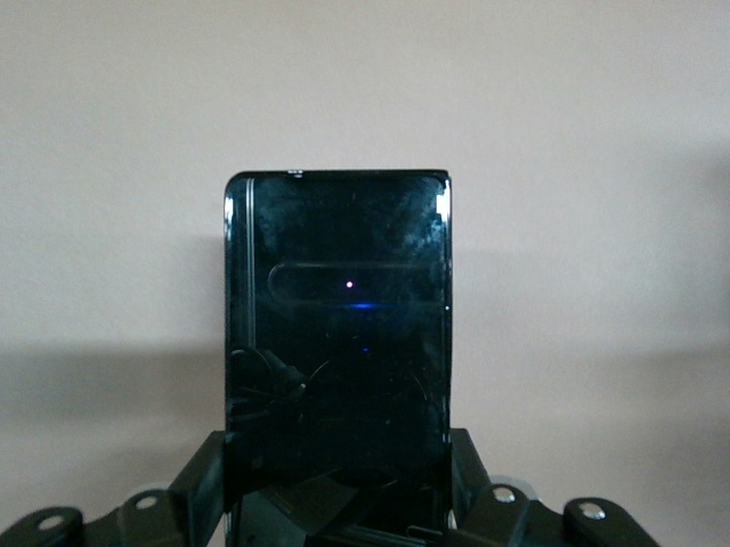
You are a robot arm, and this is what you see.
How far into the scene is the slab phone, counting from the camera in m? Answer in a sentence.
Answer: I'd say 0.137 m.
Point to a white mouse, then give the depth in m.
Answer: I can't see the white mouse here.
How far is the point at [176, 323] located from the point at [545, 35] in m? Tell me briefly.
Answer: Estimated: 0.267 m.
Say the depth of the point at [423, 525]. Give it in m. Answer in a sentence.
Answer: It's about 0.137 m away.
